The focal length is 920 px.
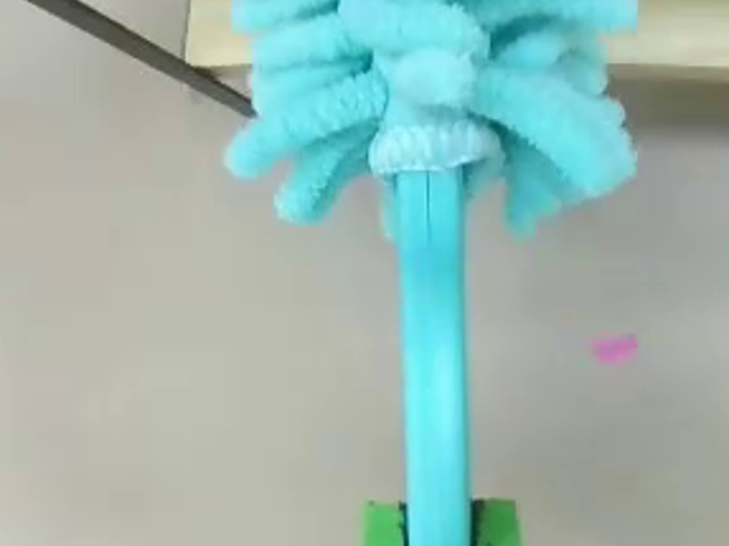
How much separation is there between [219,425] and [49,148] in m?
0.182

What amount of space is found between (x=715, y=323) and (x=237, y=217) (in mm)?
235

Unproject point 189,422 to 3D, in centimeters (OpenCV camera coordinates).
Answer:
(-8.9, 7.6, 45.6)

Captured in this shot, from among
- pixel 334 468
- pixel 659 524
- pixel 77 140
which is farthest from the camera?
pixel 77 140

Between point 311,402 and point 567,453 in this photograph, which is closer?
point 567,453

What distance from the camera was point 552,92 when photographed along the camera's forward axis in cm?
11.1

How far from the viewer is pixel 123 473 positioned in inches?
18.33

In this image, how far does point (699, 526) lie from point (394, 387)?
0.156 meters

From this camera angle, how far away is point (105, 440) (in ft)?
1.540

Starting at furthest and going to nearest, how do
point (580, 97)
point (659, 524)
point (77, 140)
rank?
point (77, 140), point (659, 524), point (580, 97)

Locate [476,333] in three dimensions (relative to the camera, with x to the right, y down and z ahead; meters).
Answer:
(0.051, 0.028, 0.417)

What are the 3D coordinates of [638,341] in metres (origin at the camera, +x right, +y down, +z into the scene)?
(0.123, 0.031, 0.397)

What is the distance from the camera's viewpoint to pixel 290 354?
442 mm

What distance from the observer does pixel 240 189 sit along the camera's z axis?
1.488 ft

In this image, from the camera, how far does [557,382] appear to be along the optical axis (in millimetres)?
406

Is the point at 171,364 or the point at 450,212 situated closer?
the point at 450,212

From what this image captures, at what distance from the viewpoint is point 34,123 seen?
491 mm

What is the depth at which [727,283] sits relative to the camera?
0.387 m

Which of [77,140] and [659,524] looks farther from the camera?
[77,140]

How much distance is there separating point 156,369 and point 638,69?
0.301 metres

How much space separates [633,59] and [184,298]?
0.281 m

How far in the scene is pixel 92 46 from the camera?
48.3cm

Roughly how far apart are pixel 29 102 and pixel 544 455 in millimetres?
339
